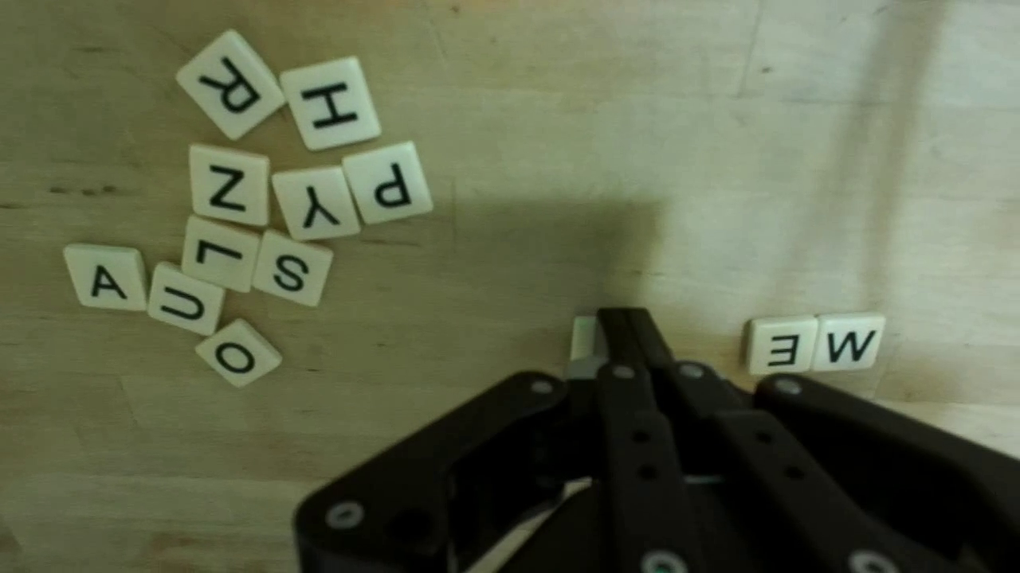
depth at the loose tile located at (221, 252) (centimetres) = 16
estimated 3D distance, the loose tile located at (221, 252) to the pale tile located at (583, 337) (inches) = 4
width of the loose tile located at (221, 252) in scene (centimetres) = 2
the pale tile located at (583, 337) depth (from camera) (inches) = 7
